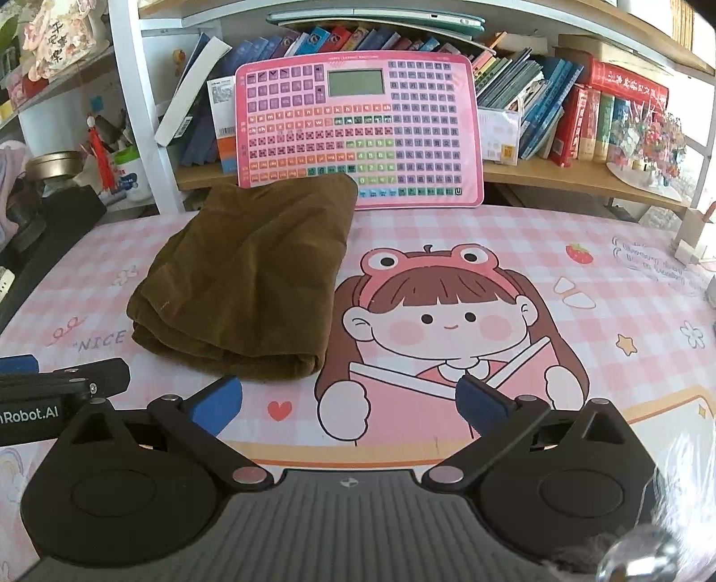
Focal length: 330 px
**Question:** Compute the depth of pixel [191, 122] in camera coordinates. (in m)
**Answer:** The depth is 0.427 m.

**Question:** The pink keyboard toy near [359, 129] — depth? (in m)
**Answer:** Approximately 0.375 m.

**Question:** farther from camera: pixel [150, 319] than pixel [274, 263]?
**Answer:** no

